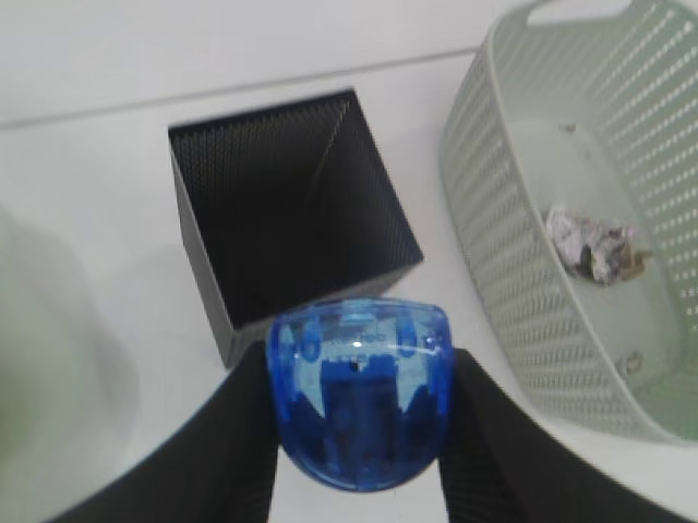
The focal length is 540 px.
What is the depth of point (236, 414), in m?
0.09
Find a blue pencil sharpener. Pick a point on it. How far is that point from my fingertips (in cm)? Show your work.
Where the fingertips would meet: at (359, 384), depth ≈ 12.0 cm
Blue pencil sharpener: at (362, 367), depth ≈ 10.2 cm
Ahead = object depth − fingertip depth = 10.2 − 12.0 = -1.8 cm
Right of the fingertips ≈ 0.0 cm
Down from the fingertips ≈ -0.8 cm
Total distance = √(ahead² + right² + down²) = √((-1.8)² + 0.0² + (-0.8)²) = 2.0 cm
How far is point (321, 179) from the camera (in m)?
0.26
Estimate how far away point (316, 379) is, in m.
0.10
